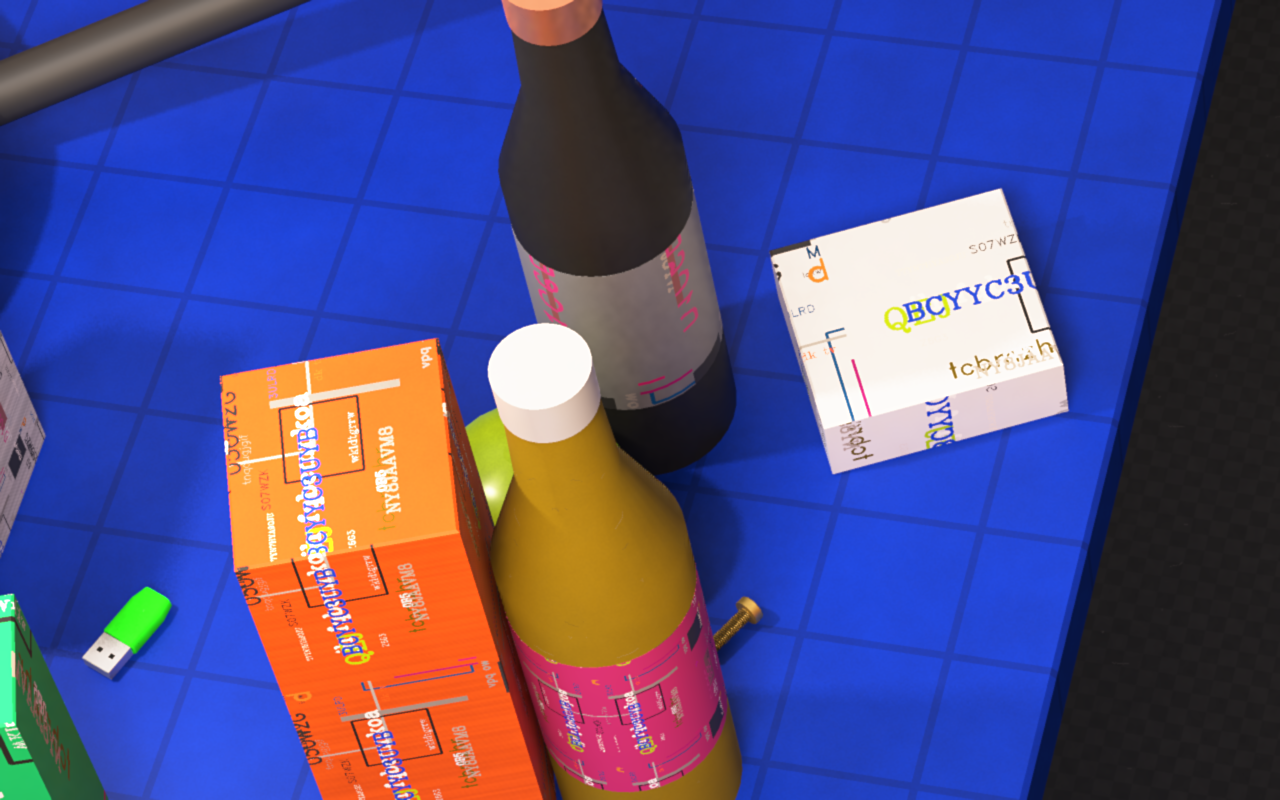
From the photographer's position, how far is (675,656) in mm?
1449

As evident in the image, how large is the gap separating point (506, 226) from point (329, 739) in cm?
29.0

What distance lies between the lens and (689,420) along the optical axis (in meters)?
1.596

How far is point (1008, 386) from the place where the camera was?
158.5 centimetres

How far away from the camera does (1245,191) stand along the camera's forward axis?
2799 millimetres

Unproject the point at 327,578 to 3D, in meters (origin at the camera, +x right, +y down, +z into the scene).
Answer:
(-0.091, 0.052, 1.379)

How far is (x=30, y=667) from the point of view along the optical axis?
4.595 feet

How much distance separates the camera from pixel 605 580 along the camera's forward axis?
1409 mm

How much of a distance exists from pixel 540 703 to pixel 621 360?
138mm

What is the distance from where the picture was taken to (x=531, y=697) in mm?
1489

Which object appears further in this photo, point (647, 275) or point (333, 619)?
point (647, 275)

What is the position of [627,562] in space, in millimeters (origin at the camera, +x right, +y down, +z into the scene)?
(-4, 48, 1409)

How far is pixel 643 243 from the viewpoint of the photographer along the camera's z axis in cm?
151.3

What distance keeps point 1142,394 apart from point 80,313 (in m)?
1.147

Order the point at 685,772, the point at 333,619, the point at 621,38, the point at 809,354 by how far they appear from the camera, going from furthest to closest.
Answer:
1. the point at 621,38
2. the point at 809,354
3. the point at 685,772
4. the point at 333,619

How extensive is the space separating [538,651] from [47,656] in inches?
9.33

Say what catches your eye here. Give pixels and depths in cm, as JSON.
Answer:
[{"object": "USB stick", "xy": [127, 632], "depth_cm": 159.9}, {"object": "box", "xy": [919, 331], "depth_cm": 159.7}]
